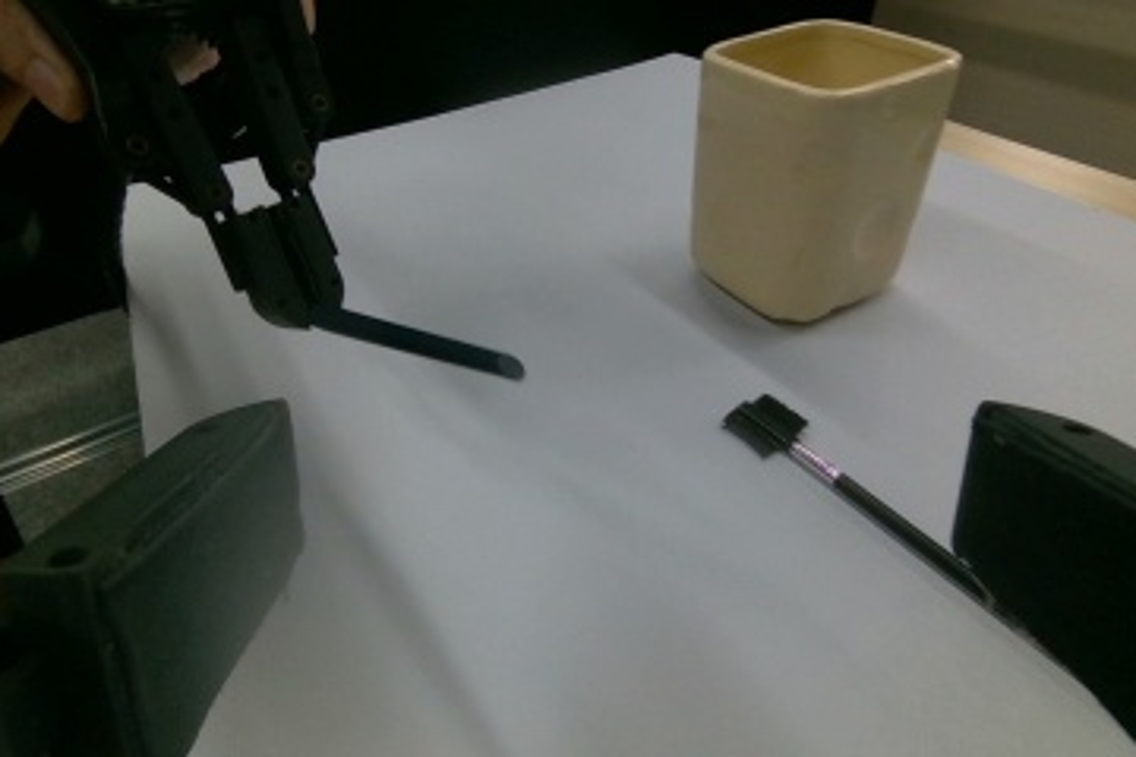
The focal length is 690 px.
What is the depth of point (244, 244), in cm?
20.2
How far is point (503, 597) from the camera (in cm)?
22.3
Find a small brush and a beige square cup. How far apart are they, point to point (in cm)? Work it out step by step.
Small brush: at (768, 424), depth: about 26.9 cm
Beige square cup: at (818, 156), depth: about 26.0 cm
Difference in the image plane: about 10.4 cm
Depth difference = 26.9 - 26.0 = 0.9 cm
Total distance = sqrt(difference in the image plane^2 + depth difference^2) = sqrt(10.4^2 + 0.9^2) = 10.4 cm
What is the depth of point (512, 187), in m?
0.449
